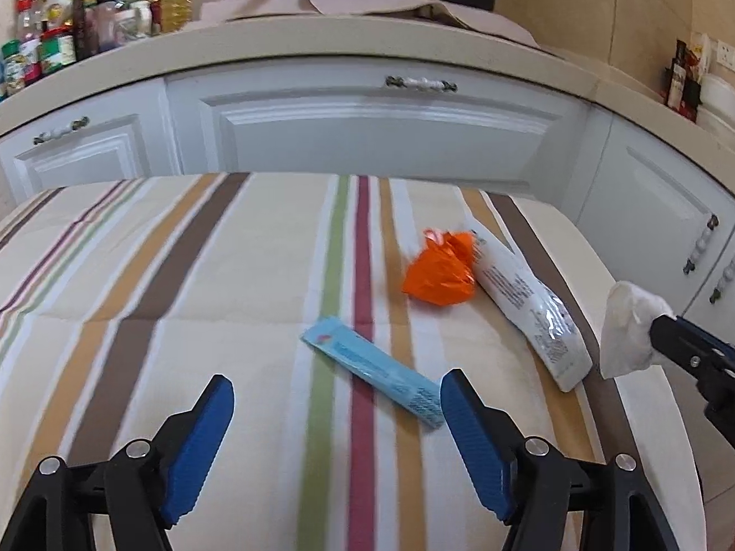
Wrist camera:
If this image were split down the middle into two tiles, which tile would hold the long white wrapper near (524, 298), right or left? right
If the robot grabbed at the view's centre and missed the long white wrapper near (524, 298), which way should the next attempt move, right or left? right
